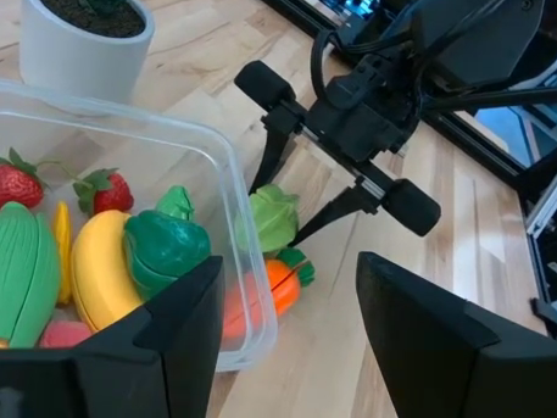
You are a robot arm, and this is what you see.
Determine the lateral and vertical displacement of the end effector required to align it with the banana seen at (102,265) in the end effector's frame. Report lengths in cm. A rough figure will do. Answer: The in-plane displacement from the gripper axis to the banana seen at (102,265) amounts to 9 centimeters left and 5 centimeters down.
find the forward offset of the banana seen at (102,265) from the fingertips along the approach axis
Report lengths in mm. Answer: In the gripper's forward direction, the gap from the tips to the banana seen at (102,265) measures 99 millimeters.
